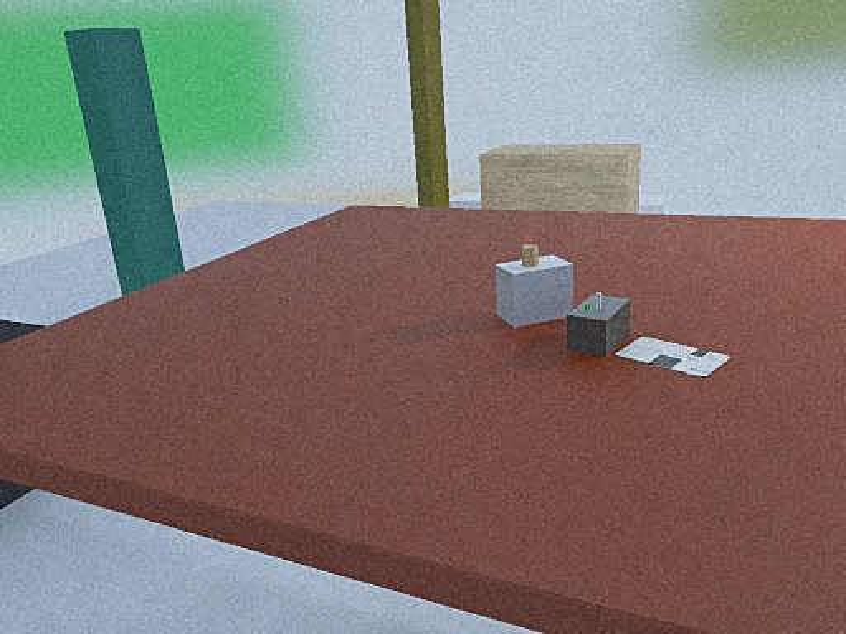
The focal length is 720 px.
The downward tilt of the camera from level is 20 deg.
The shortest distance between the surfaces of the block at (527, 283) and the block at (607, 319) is 1.5 inches.
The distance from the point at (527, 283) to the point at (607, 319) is 4.3 inches.
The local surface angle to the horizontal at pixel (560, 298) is 90 deg.
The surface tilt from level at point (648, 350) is 0 deg.
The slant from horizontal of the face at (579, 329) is 90 deg.
